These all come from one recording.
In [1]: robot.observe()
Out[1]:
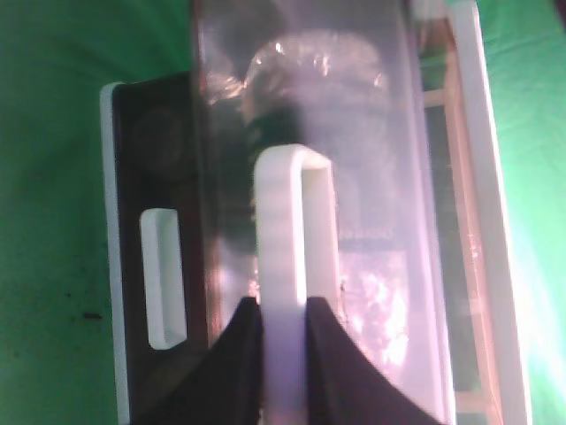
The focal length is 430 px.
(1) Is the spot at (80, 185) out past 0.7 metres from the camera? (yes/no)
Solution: No
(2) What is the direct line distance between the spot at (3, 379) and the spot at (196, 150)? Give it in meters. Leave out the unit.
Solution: 0.188
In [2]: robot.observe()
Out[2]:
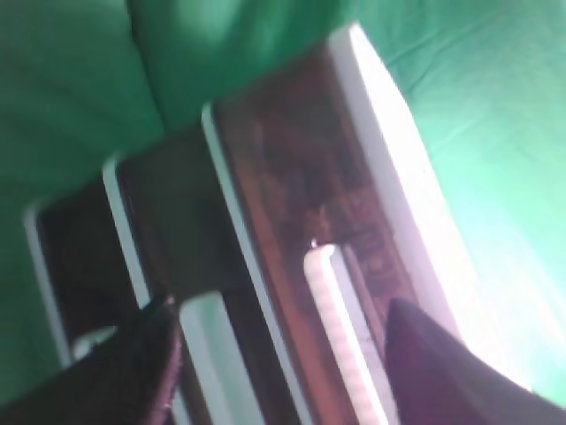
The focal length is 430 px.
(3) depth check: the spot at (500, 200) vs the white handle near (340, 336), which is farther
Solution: spot at (500, 200)
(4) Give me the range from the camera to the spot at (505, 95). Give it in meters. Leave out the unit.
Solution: 0.415
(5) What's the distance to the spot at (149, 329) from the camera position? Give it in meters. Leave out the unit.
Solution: 0.093
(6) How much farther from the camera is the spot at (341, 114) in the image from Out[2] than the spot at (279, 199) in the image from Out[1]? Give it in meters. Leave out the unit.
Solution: 0.129
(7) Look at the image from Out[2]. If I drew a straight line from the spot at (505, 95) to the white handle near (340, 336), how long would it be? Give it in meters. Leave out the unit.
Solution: 0.315
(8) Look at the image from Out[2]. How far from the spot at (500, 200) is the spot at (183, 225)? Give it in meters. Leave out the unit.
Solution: 0.301
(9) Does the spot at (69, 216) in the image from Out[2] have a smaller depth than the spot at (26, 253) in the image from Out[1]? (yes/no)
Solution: No
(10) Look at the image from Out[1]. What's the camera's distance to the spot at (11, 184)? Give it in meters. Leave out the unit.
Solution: 0.274
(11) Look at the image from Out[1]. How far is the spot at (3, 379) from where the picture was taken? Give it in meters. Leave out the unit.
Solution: 0.251
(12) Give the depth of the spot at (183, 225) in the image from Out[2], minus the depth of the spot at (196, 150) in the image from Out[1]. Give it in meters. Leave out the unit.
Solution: -0.050
